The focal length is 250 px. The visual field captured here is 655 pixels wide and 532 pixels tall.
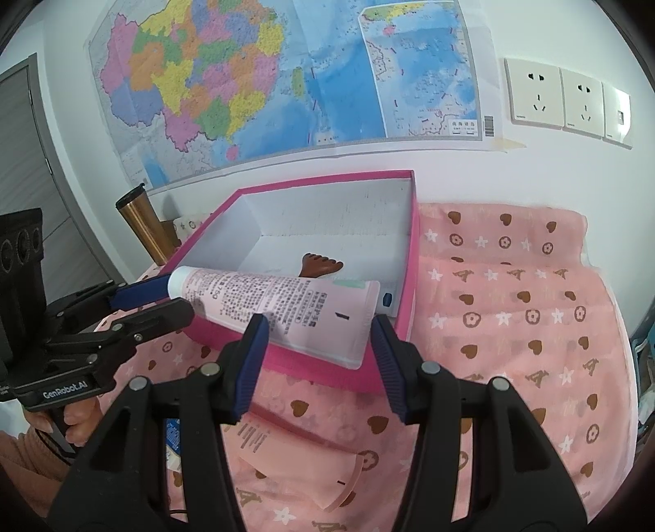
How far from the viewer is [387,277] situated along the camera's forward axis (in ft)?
1.020

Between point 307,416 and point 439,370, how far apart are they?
0.185m

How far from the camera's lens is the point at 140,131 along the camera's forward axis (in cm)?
46.6

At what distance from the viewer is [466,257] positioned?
31.3cm

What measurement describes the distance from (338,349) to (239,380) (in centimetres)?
5.4

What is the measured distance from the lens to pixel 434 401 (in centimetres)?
5.8

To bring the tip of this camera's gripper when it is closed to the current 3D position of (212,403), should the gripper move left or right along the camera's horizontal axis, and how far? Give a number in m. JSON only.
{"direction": "left", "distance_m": 0.033}

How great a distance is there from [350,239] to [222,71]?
0.356 metres

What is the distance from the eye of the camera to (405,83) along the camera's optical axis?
24.5cm

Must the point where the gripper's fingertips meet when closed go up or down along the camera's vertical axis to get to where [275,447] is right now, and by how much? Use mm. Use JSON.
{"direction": "down", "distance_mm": 126}

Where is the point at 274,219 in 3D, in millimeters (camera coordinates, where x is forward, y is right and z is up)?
(433, -74, 65)

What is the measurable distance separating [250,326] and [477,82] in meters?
0.343

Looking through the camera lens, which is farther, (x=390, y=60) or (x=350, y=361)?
(x=390, y=60)

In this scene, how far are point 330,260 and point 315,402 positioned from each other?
0.193 m

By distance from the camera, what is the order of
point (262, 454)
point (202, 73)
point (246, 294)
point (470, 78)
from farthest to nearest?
point (202, 73)
point (470, 78)
point (262, 454)
point (246, 294)

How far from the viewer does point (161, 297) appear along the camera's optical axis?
0.167m

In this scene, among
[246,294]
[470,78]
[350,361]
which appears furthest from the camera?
[470,78]

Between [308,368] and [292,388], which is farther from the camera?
[292,388]

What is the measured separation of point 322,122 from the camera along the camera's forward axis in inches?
12.74

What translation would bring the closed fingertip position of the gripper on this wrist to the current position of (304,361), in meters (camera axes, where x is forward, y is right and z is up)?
(0.066, -0.012, -0.050)

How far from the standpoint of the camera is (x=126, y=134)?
0.492m

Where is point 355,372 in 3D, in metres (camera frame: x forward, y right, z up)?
(0.179, 0.030, -0.089)

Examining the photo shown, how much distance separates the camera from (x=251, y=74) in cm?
30.3

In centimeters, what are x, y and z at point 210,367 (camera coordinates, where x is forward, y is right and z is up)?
(7.5, -3.7, -3.8)

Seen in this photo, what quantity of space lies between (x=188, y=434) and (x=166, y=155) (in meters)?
0.617

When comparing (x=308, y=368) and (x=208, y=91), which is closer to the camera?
(x=308, y=368)

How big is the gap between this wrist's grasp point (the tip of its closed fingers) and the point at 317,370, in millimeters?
96
